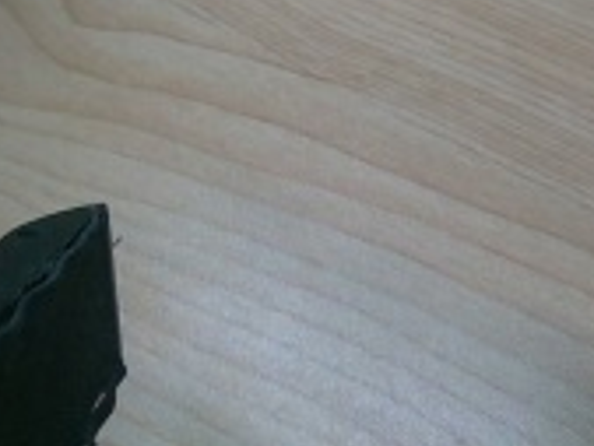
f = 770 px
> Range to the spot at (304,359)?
Close to 132 mm.
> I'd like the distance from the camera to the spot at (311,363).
Roughly 131 mm.
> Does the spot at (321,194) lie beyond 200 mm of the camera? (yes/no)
no
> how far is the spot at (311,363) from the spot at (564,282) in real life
46 mm or so.
